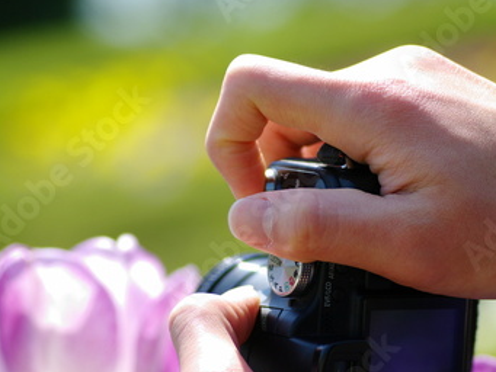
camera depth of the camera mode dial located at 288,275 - 621 mm
